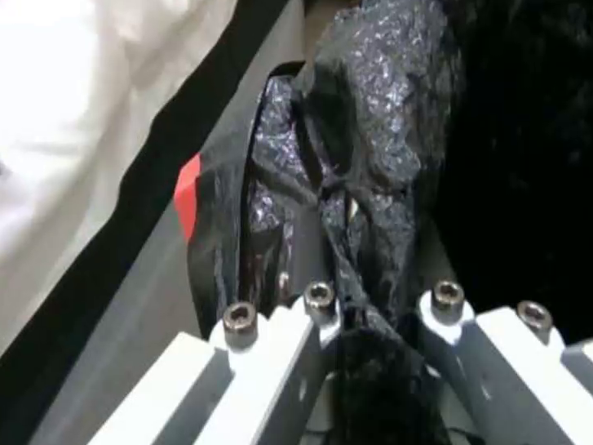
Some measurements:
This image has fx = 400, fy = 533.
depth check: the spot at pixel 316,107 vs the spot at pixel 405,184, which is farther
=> the spot at pixel 316,107
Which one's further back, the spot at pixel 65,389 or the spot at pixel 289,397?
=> the spot at pixel 65,389
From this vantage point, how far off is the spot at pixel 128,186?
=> 40.6 centimeters
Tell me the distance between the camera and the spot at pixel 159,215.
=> 46.8 centimeters
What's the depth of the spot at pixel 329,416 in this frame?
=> 9.8 centimeters
